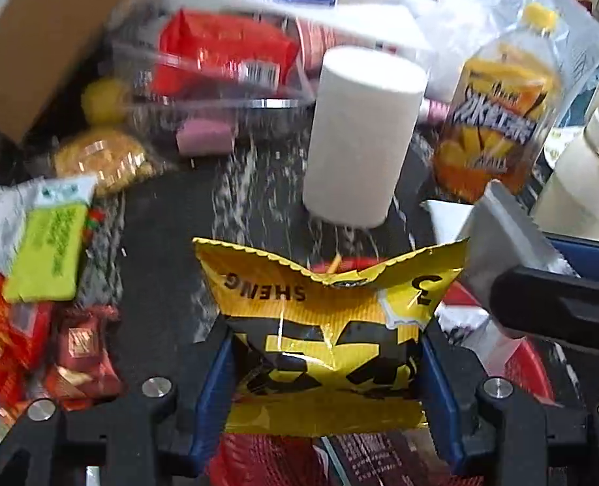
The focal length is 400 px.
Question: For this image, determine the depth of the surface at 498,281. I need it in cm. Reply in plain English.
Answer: The distance between the lens and the surface at 498,281 is 10.1 cm.

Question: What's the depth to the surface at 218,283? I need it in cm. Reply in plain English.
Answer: The depth at the surface at 218,283 is 10.4 cm.

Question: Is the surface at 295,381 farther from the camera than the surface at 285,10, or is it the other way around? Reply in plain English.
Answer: Seen from the camera, of the surface at 295,381 and the surface at 285,10 the further one is the surface at 285,10.

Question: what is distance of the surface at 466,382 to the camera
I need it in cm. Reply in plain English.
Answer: Judging by eye, the surface at 466,382 is 7.9 cm from the camera.

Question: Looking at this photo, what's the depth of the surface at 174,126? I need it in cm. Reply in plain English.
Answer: The distance from the camera to the surface at 174,126 is 35.5 cm.

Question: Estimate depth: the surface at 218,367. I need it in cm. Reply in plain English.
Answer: The surface at 218,367 lies at roughly 8.7 cm from the camera.

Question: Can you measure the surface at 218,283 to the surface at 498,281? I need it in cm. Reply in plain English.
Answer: The Euclidean distance from the surface at 218,283 to the surface at 498,281 measures 7.6 cm.

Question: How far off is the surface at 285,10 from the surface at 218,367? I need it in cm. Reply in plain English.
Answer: The direct distance between the surface at 218,367 and the surface at 285,10 works out to 32.7 cm.

